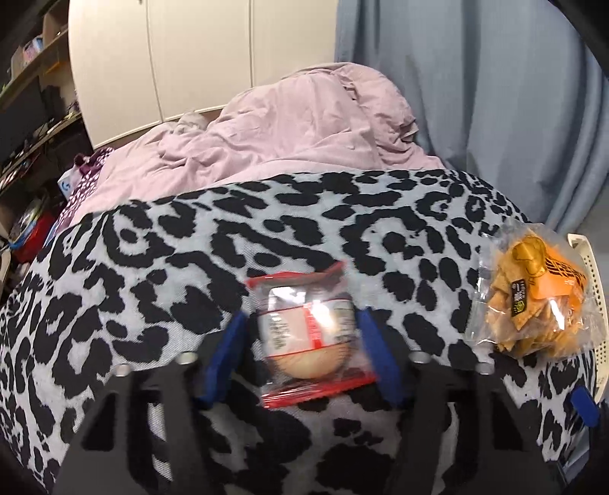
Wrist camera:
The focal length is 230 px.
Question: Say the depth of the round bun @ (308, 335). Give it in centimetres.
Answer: Around 10.9 cm.

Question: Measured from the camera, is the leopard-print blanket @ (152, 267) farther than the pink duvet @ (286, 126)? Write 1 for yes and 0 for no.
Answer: 0

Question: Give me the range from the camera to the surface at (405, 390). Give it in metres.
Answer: Around 0.061 m.

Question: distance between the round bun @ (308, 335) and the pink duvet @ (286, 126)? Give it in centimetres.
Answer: Around 61.7 cm.

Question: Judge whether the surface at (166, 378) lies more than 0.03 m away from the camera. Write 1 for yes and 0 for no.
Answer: 1

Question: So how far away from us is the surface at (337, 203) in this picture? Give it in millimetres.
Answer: Around 193 mm.

